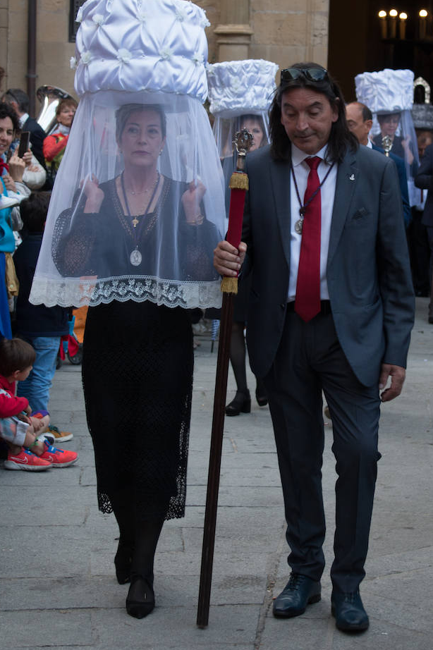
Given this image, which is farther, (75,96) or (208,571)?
(75,96)

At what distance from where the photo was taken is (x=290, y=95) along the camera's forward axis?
4.09 m

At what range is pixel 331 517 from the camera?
17.8 feet

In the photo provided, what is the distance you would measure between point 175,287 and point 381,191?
794 millimetres

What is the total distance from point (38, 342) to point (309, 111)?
3148mm

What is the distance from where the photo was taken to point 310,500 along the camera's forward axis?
4306 mm

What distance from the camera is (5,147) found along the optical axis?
290 inches

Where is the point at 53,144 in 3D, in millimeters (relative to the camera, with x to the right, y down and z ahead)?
(-1310, -1445, 9542)

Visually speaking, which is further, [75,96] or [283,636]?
[75,96]

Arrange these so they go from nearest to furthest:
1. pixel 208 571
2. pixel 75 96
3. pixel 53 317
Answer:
pixel 208 571 < pixel 53 317 < pixel 75 96

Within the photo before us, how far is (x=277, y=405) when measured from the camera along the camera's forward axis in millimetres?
4287

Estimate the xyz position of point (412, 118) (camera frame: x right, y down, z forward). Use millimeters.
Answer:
(2068, -2186, 12534)

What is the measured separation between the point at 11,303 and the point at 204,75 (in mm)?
3234

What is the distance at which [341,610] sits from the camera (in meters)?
4.16

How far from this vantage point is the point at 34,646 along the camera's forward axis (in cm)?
400

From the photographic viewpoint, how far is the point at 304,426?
4.26 metres

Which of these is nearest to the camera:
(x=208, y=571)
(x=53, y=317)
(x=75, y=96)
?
(x=208, y=571)

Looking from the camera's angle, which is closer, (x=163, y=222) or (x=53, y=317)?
(x=163, y=222)

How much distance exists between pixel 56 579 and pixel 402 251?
1849mm

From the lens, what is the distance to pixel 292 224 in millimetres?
4147

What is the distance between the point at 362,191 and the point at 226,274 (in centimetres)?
57

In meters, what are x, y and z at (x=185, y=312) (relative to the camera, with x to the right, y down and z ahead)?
(-0.11, -0.05, 4.34)

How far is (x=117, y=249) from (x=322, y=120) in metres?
0.85
